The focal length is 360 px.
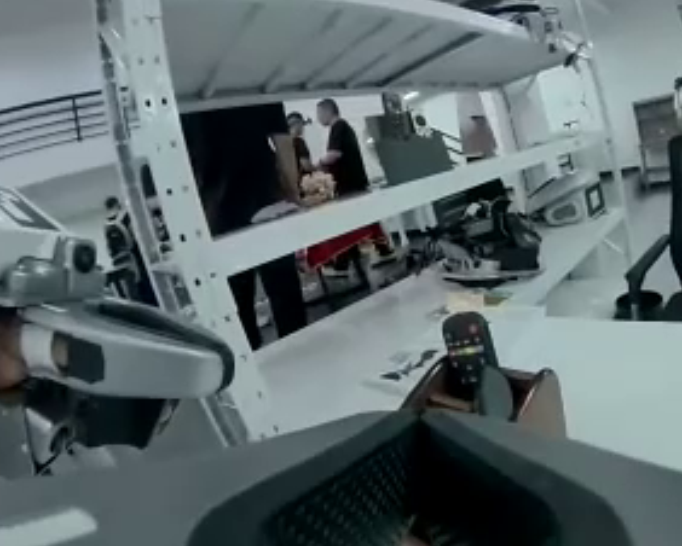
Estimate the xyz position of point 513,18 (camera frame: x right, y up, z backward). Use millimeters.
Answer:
(589, 922, -1023)

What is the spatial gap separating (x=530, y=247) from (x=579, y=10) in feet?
4.796

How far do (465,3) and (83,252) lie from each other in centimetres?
155.4

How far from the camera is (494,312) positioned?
2.009ft

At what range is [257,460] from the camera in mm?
76

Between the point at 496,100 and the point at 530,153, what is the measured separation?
122.8 centimetres

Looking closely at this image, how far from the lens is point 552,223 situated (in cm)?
154.3

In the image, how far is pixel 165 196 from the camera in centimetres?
46.5

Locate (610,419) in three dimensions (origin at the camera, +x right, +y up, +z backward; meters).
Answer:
(0.265, -0.159, -0.300)

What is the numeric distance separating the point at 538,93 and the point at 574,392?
80.11 inches

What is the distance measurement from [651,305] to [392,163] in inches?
57.19

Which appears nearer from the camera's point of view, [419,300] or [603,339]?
[603,339]

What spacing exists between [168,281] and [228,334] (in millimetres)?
583

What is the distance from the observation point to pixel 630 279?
80.3 cm

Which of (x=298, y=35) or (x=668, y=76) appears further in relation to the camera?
(x=668, y=76)

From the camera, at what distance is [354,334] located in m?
1.047

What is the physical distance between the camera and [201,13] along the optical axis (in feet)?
1.905

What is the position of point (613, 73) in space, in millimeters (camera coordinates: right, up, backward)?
(3616, 2709, -3621)

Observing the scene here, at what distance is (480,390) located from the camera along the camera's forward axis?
0.697 feet

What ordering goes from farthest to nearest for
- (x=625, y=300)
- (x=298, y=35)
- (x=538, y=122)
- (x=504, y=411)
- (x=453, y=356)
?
(x=538, y=122) > (x=625, y=300) > (x=298, y=35) > (x=453, y=356) > (x=504, y=411)

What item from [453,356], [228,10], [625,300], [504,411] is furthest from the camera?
[625,300]

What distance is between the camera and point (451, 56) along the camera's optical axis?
112.9 centimetres

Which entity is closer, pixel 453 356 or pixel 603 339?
pixel 453 356
